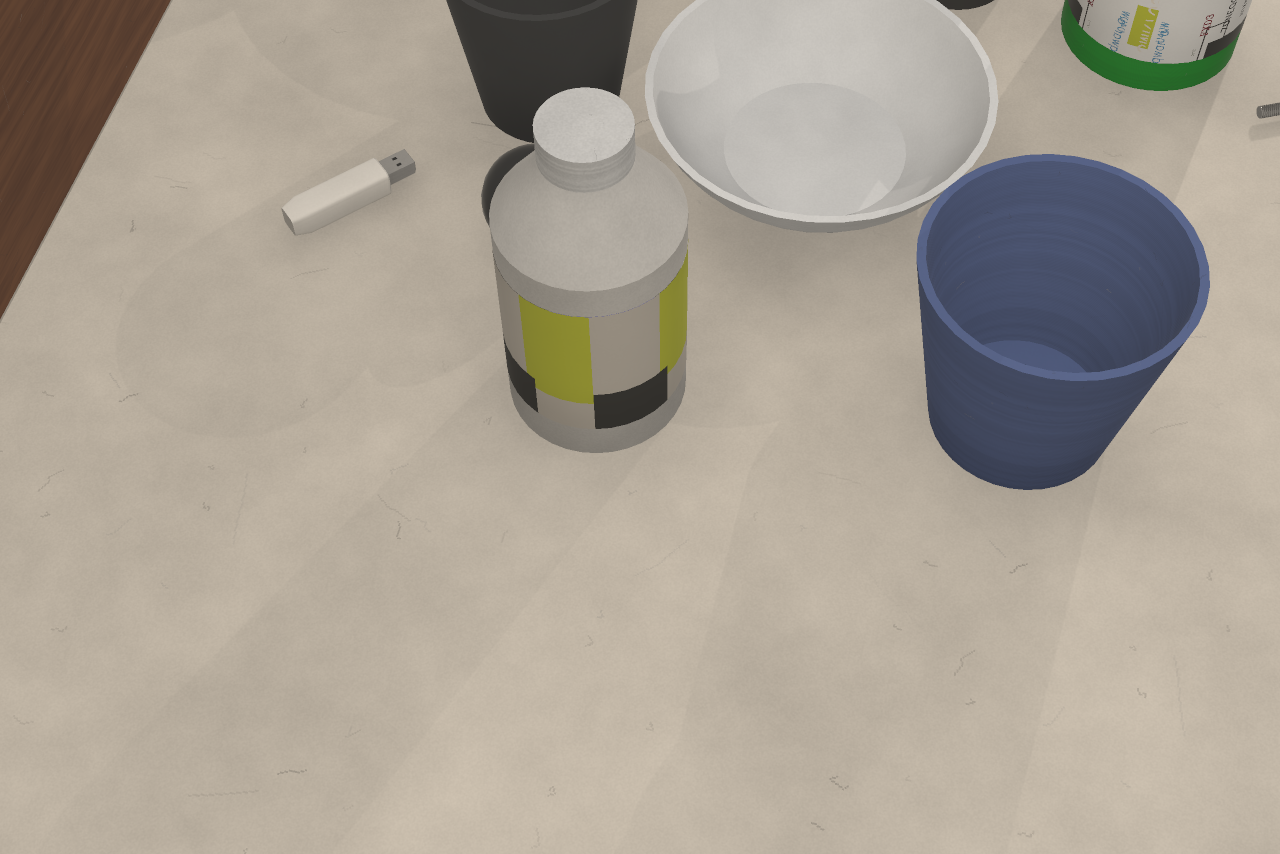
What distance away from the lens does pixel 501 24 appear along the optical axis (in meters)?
0.64

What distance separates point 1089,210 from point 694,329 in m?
0.14

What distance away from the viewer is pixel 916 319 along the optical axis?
652mm

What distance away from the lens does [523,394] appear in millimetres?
613

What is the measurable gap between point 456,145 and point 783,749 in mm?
277

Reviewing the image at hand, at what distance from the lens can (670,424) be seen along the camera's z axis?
2.061 feet

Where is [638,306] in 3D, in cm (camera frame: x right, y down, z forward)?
(0.0, -3.7, 56.0)

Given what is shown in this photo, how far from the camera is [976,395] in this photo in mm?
566

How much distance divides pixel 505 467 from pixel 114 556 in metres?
0.13

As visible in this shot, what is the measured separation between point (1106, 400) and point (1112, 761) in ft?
0.36

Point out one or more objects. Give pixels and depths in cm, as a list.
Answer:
- cup [1051,305]: 62.7 cm
- bottle [592,278]: 54.6 cm

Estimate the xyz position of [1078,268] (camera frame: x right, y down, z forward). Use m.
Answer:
(0.148, -0.053, 0.611)

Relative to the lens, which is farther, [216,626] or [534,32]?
[534,32]

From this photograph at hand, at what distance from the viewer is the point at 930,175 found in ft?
2.20

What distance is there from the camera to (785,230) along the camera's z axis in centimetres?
67.6

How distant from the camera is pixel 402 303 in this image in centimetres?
65.9

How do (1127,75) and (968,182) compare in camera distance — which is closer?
(968,182)

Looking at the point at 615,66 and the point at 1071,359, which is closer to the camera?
the point at 1071,359
